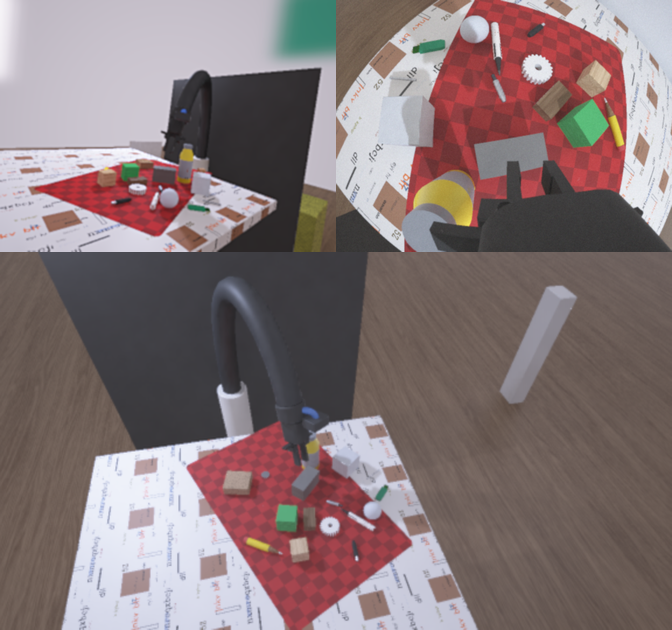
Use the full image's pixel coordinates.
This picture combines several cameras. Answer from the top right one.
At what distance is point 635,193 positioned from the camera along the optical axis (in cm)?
22.8

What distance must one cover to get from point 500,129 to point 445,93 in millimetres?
90

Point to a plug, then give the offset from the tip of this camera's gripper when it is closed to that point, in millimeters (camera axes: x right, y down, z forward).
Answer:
[498,89], offset (-25, -81, 99)

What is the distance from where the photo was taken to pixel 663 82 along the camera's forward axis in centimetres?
31.1

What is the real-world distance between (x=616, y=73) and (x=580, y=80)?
12.4 centimetres

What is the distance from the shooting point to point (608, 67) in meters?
0.261

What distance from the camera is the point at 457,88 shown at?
20.8 centimetres

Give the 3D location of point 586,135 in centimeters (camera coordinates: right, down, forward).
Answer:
(10.0, 1.2, 17.7)

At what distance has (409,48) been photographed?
8.10 inches

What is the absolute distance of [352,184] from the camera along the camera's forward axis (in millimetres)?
157

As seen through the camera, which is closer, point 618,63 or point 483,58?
point 483,58

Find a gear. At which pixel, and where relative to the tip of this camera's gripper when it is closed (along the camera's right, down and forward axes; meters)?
(539, 65), offset (0.034, -0.122, 0.114)

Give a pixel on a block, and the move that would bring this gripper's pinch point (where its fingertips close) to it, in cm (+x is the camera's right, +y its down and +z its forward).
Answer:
[511,150], offset (-1.1, -0.7, 5.3)

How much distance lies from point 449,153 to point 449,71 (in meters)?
0.113

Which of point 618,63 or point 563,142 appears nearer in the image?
point 563,142

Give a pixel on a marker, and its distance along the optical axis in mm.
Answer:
(496, 45), 215 mm

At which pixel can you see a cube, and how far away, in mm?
(583,125), 179 mm

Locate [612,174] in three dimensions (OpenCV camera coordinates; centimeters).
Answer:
(18.8, 8.3, 22.5)

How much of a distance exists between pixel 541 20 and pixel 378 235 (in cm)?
79.9

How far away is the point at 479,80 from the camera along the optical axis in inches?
8.43

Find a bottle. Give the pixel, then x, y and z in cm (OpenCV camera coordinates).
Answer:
[444, 198], at (-3.7, 4.6, 9.0)

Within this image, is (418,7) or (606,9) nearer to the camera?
(606,9)

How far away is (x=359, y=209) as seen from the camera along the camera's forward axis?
0.500ft
